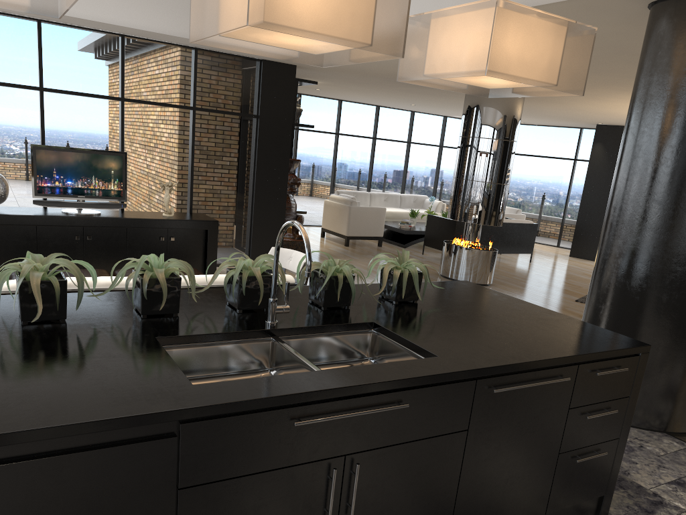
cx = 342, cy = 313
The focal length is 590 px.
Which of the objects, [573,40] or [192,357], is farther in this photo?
[573,40]

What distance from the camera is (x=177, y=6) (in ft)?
21.2

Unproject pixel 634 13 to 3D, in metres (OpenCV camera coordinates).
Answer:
(1.82, -1.88, 3.69)

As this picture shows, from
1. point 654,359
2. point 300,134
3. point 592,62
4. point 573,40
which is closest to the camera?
point 573,40

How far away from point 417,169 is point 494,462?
1283cm

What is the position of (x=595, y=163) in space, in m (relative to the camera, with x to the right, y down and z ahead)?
(5.19, -3.10, 12.14)

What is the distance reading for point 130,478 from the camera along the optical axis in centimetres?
148

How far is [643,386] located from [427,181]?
1147 cm

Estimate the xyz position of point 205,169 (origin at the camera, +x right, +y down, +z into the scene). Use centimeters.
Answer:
(-180, -190, 775)

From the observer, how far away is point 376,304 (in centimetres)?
272

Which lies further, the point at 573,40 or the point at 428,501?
the point at 573,40

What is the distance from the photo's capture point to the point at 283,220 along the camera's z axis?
8.42m

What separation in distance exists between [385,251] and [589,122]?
5.02 m

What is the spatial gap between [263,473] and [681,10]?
339 cm

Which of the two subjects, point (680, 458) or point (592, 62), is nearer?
point (680, 458)

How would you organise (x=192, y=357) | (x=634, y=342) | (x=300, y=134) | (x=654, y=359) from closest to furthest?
(x=192, y=357) → (x=634, y=342) → (x=654, y=359) → (x=300, y=134)

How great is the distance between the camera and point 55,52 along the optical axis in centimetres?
655

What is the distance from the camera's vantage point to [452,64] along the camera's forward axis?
2245mm

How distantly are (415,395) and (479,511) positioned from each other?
0.67 m

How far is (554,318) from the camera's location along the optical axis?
2827mm

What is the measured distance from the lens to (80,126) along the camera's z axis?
688cm

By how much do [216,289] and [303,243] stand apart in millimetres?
6588

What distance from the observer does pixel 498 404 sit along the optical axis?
2.13 meters
